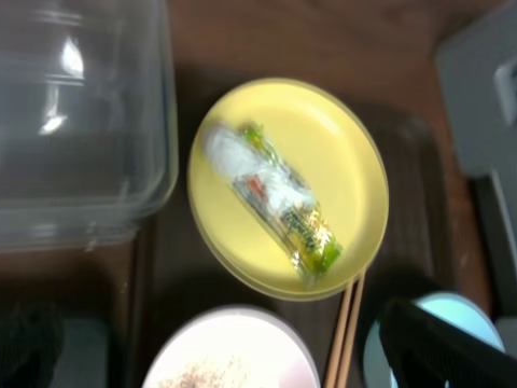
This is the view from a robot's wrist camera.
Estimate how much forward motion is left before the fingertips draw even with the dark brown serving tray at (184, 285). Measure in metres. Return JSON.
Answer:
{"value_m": 0.137}
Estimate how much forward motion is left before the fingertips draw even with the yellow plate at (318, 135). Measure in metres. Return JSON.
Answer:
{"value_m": 0.248}
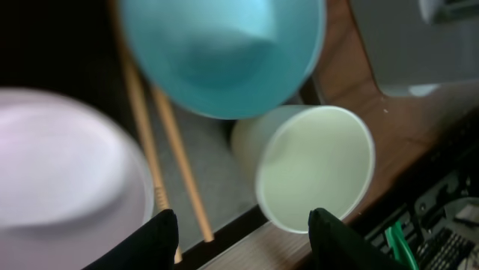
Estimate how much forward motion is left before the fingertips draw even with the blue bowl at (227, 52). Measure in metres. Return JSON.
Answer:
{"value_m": 0.125}
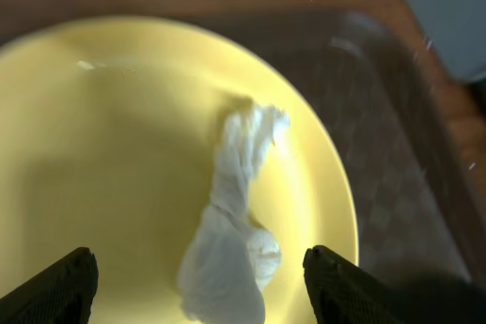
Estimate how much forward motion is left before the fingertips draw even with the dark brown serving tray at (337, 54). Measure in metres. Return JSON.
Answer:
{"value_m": 0.131}
